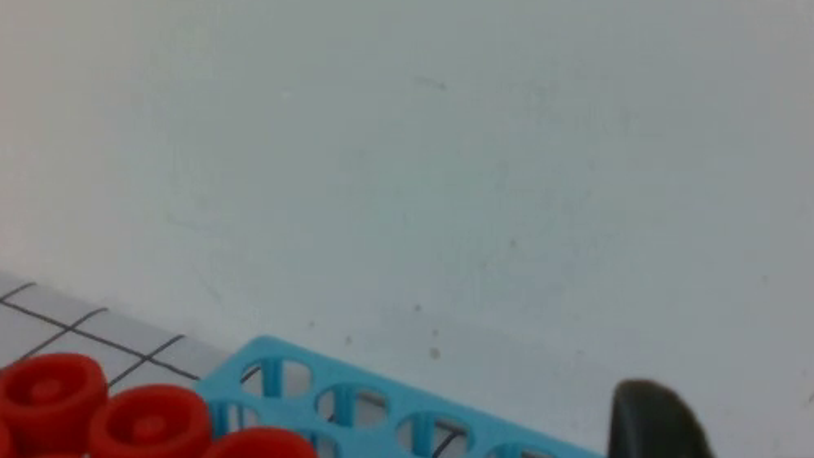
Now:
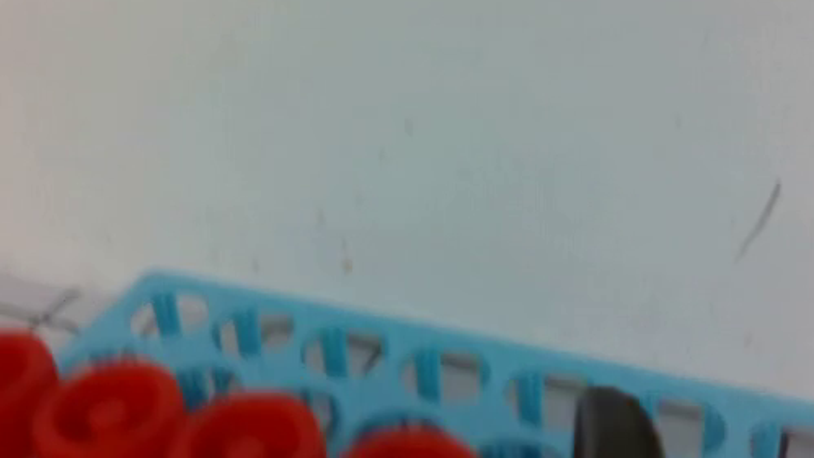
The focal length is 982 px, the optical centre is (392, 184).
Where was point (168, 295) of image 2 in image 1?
[276, 361]
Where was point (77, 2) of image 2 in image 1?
[232, 87]
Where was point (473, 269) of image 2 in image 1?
[556, 376]
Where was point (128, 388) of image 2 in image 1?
[274, 452]
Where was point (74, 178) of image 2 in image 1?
[198, 237]
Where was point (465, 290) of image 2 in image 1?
[545, 394]
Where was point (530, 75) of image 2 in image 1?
[635, 213]
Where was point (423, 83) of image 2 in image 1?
[535, 204]
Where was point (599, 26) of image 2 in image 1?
[704, 181]
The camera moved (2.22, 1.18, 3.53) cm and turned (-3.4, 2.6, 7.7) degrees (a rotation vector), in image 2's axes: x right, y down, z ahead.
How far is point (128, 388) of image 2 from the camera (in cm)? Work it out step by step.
In image 1: (274, 452)
Lens distortion: small
With the camera's turn undone = (274, 452) rotated by (3.4, -2.6, -7.7) degrees = (264, 408)
Disparity in x = 264 - 128 = 136 px
Pixels from centre = 264 - 392 = -128 px
Depth = (focal length * move right - pixels from centre * move ahead) / disparity = (982 * 2.22 - (-128) * 3.53) / 136 = (2180.04 - (-451.84)) / 136 = 2631.88 / 136 = 19.4 cm
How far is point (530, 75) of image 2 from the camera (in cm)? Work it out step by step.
In image 1: (635, 213)
Lens distortion: small
With the camera's turn undone = (635, 213) rotated by (3.4, -2.6, -7.7) degrees = (586, 125)
Disparity in x = 586 - 530 = 56 px
Pixels from centre = 586 - 392 = 194 px
Depth = (focal length * move right - pixels from centre * move ahead) / disparity = (982 * 2.22 - 194 * 3.53) / 56 = (2180.04 - 684.82) / 56 = 1495.22 / 56 = 26.7 cm
